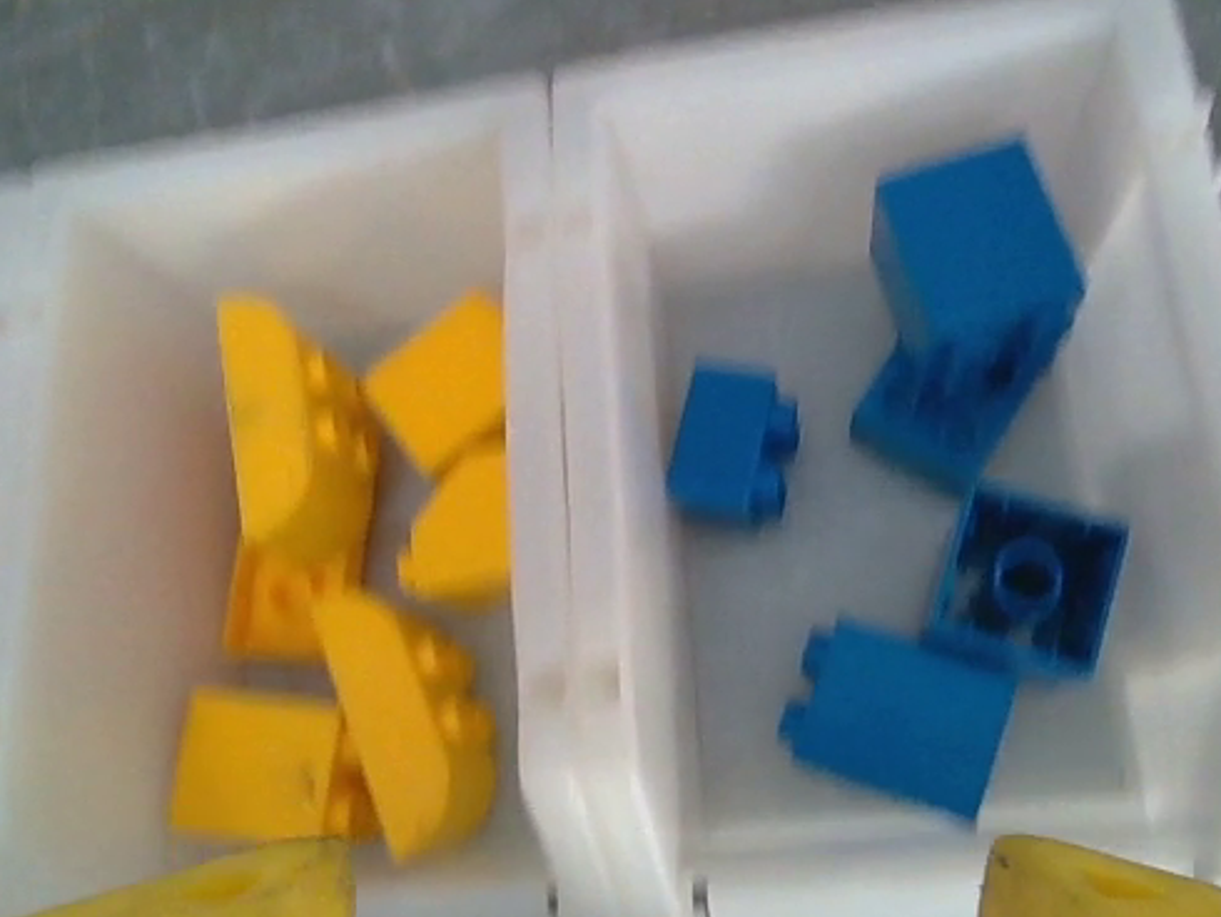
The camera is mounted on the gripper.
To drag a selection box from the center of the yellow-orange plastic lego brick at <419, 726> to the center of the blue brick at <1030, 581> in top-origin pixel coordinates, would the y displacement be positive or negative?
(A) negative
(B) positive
(A)
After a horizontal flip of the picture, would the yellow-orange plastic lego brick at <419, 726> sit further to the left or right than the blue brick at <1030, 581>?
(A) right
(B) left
(A)
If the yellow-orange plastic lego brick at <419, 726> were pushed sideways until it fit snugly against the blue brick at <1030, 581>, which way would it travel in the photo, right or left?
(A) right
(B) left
(A)
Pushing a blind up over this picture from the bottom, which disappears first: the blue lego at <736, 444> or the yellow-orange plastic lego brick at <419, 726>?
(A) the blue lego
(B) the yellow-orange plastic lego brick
(B)
